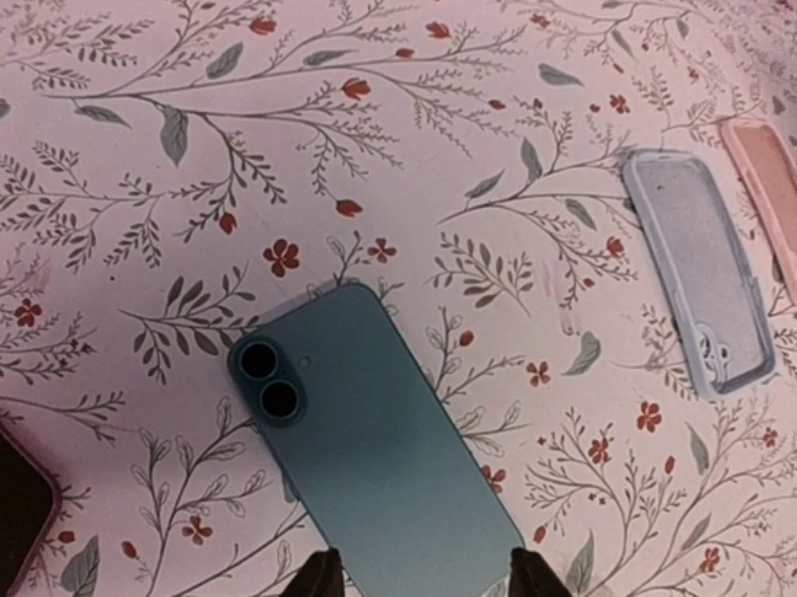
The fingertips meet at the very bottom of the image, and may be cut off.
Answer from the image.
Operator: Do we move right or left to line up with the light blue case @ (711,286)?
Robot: right
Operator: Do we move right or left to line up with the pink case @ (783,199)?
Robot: right
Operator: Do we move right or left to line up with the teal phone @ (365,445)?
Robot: left
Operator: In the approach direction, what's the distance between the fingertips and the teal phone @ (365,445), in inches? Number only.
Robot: 3.7
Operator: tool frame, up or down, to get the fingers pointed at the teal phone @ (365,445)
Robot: down
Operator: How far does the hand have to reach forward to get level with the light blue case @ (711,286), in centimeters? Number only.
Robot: 18.6
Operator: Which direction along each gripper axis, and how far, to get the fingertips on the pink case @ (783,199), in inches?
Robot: right: 10.8, then up: 1.6, then forward: 10.1
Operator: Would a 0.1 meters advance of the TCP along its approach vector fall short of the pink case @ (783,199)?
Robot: yes
